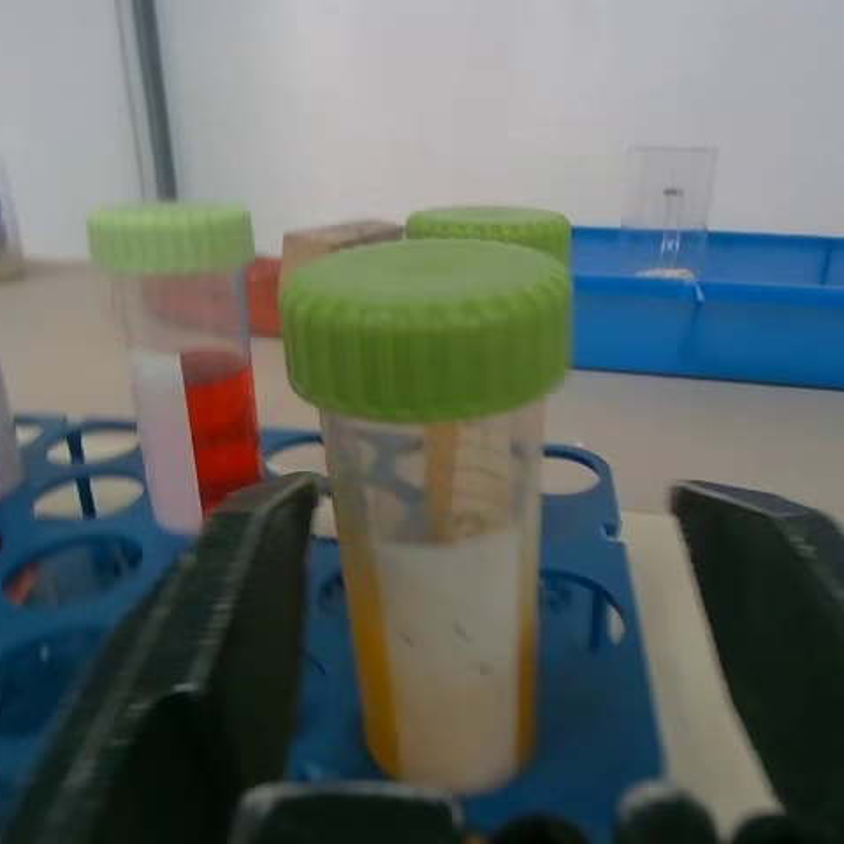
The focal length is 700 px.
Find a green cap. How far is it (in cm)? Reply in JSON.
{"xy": [407, 329], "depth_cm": 7.0}
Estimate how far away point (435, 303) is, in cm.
7.2
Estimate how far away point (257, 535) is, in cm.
7.9
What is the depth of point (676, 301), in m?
0.378
